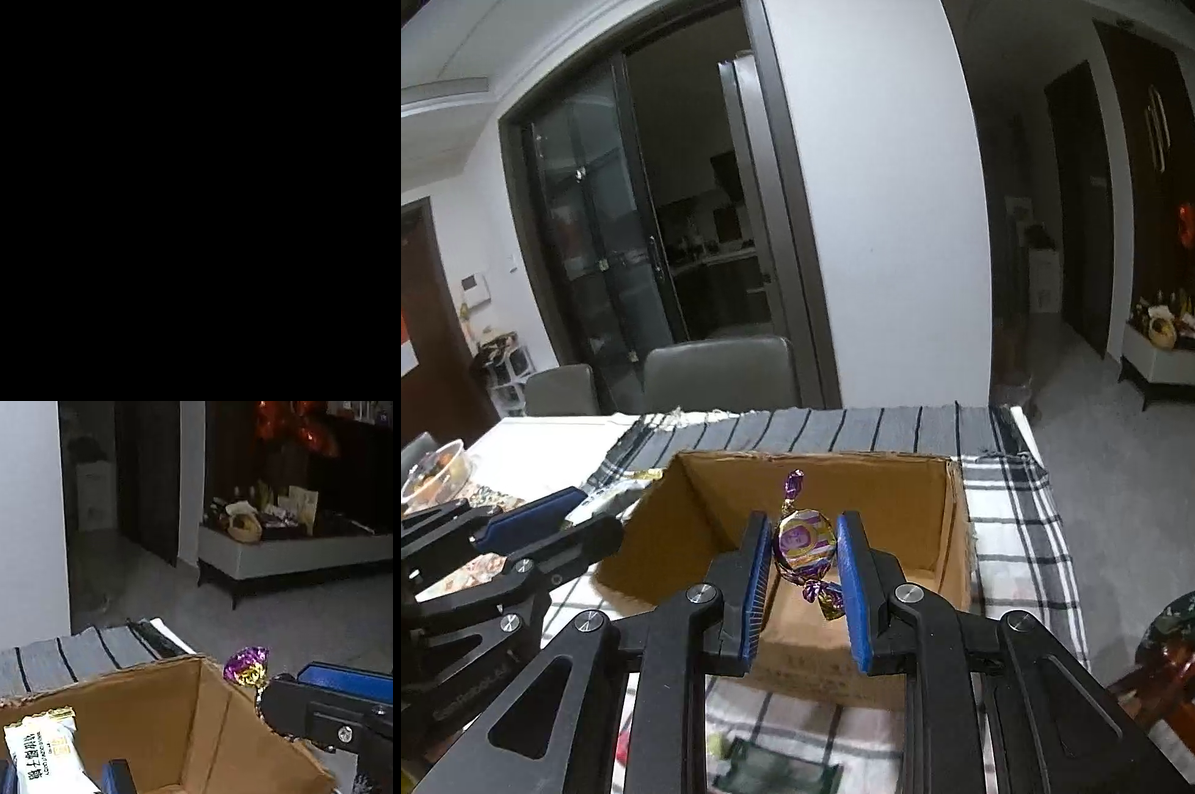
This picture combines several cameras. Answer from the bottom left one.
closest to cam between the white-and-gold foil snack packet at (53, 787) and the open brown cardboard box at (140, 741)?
white-and-gold foil snack packet
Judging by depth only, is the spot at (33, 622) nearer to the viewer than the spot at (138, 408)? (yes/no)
Yes
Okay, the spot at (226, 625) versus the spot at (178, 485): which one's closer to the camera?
spot at (226, 625)
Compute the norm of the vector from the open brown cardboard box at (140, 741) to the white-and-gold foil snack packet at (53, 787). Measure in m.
0.22
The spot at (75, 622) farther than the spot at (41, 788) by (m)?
1.58
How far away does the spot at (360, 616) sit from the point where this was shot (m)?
2.57
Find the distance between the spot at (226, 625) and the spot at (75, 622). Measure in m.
0.86
